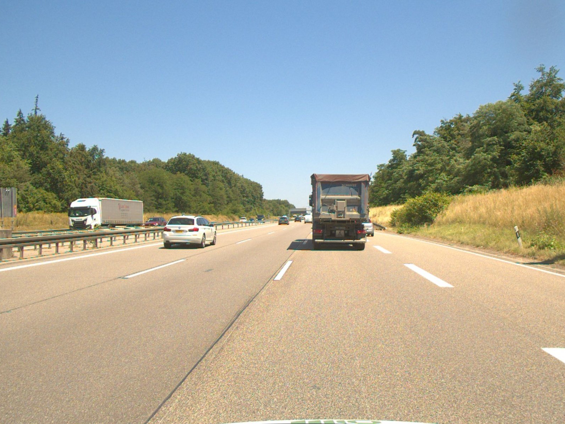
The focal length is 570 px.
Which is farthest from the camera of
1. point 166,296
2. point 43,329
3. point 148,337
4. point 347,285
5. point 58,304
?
point 347,285

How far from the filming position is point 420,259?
20792 millimetres

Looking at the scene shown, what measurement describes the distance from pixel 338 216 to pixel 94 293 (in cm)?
1424

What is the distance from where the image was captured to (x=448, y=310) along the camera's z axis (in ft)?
30.8

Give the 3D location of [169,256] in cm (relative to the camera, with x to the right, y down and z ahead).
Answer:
(-429, 162, 2193)

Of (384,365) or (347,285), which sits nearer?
(384,365)

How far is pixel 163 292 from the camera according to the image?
11.8 metres

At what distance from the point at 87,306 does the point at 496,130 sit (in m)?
65.6

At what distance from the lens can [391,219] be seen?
225 ft

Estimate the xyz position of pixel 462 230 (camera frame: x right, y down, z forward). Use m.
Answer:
(11.23, 1.10, 35.16)

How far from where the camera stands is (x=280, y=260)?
19.8 m

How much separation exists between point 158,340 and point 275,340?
1454 millimetres

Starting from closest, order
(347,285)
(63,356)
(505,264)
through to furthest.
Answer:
1. (63,356)
2. (347,285)
3. (505,264)

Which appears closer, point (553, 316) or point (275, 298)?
point (553, 316)

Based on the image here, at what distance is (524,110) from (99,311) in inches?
2808

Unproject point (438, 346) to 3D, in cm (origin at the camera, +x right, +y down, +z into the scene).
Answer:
(190, 155, 686)

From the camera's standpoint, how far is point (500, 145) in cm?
7006

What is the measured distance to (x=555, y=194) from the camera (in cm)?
2709

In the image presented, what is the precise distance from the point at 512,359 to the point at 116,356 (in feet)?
14.3

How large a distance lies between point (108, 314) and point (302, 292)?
4.00 m

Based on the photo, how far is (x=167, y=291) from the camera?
11.9 metres

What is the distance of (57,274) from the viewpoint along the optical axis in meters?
15.3

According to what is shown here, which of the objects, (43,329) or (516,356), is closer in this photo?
(516,356)
